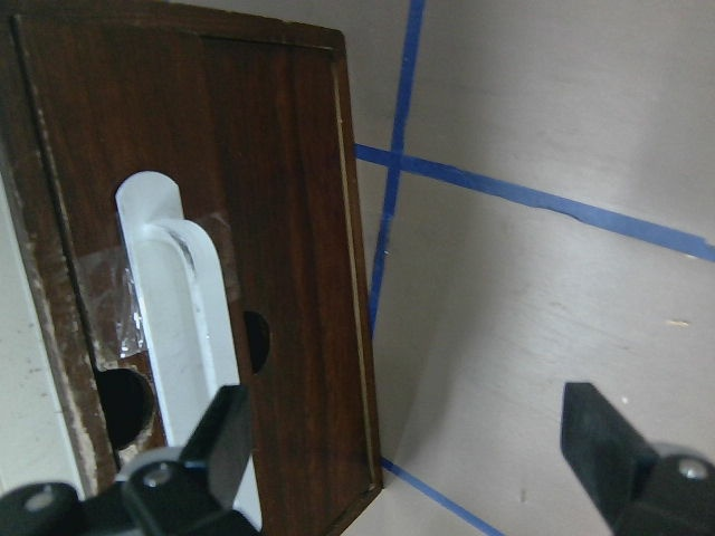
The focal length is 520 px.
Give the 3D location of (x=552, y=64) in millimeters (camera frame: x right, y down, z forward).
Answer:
(93, -101, 261)

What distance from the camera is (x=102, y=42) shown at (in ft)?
0.678

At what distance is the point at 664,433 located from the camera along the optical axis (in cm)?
27.8

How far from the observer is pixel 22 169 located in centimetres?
18.9

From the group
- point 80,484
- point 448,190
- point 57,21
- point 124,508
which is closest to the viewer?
point 124,508

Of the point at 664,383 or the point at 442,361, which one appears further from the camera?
the point at 442,361

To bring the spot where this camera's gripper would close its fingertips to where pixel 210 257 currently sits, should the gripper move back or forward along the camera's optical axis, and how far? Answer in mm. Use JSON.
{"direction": "forward", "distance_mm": 57}

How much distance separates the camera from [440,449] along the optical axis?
0.373 metres

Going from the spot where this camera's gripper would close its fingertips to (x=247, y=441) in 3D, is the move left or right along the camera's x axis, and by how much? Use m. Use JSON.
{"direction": "left", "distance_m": 0.044}

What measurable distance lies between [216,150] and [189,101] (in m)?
0.026

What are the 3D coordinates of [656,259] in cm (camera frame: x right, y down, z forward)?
(14.3, -0.3, 25.7)

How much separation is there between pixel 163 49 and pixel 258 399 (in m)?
0.186

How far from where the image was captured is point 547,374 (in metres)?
0.308

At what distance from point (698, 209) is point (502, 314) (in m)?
0.117

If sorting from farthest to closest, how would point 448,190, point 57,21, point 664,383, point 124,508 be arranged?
point 448,190
point 664,383
point 57,21
point 124,508

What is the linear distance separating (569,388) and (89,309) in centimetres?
18.2

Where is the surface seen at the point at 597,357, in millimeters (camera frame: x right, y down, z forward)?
(127, 51, 288)

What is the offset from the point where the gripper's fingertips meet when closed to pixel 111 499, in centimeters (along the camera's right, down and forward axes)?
(-5.9, 0.5, -6.1)

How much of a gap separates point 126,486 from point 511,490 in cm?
30.9

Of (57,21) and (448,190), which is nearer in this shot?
(57,21)

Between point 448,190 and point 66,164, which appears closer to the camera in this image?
point 66,164

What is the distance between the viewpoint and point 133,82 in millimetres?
219

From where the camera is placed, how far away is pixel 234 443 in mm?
128

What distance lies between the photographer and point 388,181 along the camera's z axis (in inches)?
13.23

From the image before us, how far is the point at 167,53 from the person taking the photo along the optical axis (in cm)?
23.0

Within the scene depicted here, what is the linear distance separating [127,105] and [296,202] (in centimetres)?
11.0

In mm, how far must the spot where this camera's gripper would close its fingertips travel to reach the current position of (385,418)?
247
